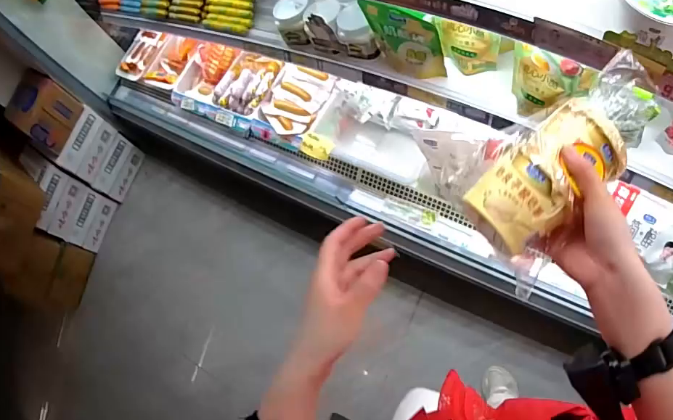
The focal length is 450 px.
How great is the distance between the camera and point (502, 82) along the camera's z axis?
0.841 metres

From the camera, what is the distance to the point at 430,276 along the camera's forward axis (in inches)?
54.73

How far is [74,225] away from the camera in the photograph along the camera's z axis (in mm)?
1819

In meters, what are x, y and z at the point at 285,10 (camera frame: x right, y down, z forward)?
(-0.145, -0.450, 0.958)

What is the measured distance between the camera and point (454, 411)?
1.554 ft

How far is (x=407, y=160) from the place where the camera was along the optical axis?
3.969ft

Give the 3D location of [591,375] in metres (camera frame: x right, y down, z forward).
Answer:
(0.177, 0.120, 0.266)

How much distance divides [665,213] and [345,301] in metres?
0.816

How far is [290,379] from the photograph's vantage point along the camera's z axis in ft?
1.147

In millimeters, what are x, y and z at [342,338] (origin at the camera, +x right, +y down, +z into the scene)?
(2, 105, 361)

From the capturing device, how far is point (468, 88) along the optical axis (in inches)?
34.03

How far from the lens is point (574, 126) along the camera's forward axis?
1.050 feet

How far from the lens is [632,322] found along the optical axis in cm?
26.9
